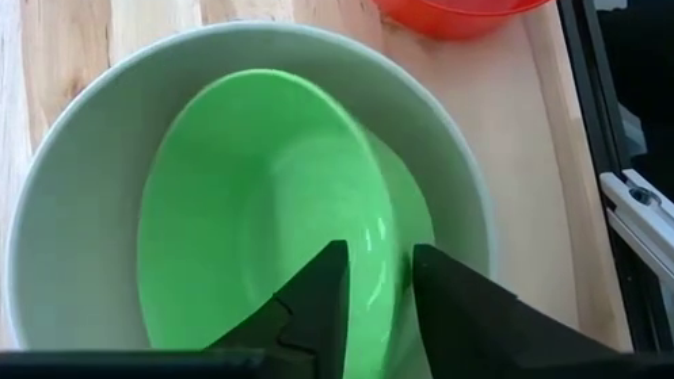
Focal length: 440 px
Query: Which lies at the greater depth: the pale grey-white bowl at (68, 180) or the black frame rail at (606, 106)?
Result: The black frame rail
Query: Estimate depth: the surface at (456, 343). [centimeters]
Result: Approx. 7.6 centimetres
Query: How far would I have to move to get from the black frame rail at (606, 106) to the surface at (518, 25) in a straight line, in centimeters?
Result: Approx. 6.3 centimetres
